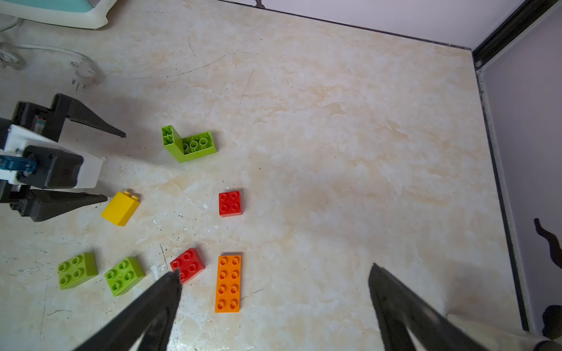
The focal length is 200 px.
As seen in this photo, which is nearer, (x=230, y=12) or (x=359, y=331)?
(x=359, y=331)

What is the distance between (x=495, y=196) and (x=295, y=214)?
34.1 cm

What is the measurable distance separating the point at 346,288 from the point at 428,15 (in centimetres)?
57.8

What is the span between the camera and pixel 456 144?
36.5 cm

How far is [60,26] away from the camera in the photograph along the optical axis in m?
0.45

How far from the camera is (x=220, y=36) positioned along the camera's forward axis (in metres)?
0.45

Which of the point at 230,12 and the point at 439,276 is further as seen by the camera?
the point at 230,12

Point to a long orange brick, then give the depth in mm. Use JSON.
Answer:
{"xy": [229, 282], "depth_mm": 267}

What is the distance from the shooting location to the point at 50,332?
251 millimetres

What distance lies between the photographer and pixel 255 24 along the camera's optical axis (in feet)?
1.54

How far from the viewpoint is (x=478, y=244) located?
0.30 metres

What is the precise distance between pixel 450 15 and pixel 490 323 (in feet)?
1.83

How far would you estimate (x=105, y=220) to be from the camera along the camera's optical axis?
0.30 m

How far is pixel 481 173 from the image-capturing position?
345 millimetres

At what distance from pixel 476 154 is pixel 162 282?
504 mm

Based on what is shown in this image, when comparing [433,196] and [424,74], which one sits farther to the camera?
[424,74]

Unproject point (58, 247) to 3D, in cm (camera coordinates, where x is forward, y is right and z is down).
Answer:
(28.6, -31.4, 10.7)

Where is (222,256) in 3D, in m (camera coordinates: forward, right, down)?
(0.278, -0.073, 0.116)
